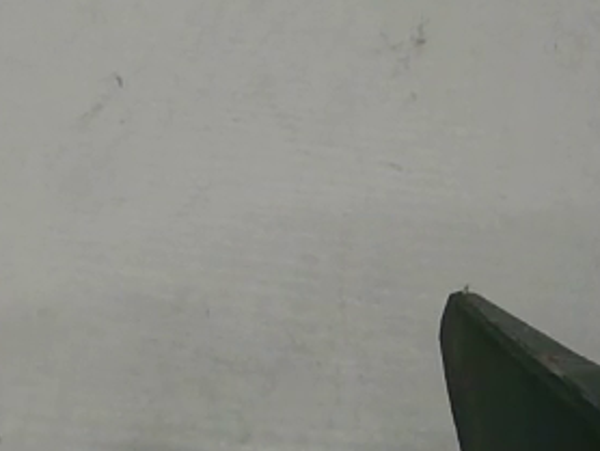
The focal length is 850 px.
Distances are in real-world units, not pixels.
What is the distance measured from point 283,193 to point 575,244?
82 millimetres

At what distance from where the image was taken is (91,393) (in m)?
0.224

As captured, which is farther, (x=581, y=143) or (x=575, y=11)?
(x=575, y=11)

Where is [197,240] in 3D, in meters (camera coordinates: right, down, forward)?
(-0.030, 0.004, 0.243)

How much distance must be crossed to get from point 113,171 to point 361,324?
0.088 meters

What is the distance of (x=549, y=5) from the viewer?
0.901ft

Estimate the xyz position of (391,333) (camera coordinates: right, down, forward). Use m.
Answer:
(0.024, 0.029, 0.230)

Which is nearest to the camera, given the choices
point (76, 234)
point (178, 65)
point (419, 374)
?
point (419, 374)

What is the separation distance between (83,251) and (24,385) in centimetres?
4.1

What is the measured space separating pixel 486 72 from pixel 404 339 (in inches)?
3.56

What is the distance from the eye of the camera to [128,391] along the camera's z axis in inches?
8.84

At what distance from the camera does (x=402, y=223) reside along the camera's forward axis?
9.59 inches

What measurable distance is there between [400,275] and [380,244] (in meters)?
0.010

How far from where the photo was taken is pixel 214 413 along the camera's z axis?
222 millimetres

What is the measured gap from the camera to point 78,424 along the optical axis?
0.221 meters

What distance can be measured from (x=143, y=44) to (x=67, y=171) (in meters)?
0.051

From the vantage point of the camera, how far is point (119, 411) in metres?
0.223

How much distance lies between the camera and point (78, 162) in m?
0.255

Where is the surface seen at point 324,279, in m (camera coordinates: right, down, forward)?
(0.006, 0.015, 0.237)

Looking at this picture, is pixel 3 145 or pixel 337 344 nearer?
pixel 337 344

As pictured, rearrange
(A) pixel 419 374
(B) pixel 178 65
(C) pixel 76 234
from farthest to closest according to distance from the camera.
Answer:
(B) pixel 178 65, (C) pixel 76 234, (A) pixel 419 374

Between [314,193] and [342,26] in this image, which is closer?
[314,193]

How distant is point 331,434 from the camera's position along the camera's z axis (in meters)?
0.219
